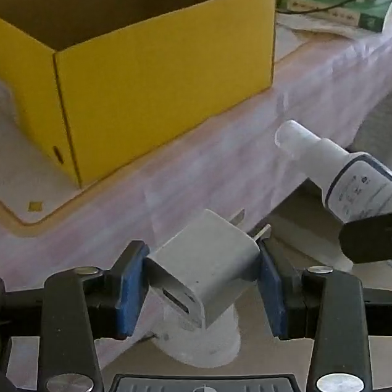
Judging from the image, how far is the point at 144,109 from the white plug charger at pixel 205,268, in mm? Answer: approx. 260mm
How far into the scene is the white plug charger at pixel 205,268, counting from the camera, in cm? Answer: approx. 13.9cm
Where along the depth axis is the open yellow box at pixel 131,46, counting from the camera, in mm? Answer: approx. 335mm
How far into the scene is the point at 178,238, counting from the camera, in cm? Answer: approx. 14.7cm
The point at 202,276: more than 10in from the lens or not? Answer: no
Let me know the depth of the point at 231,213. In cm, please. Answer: approx. 51.6cm
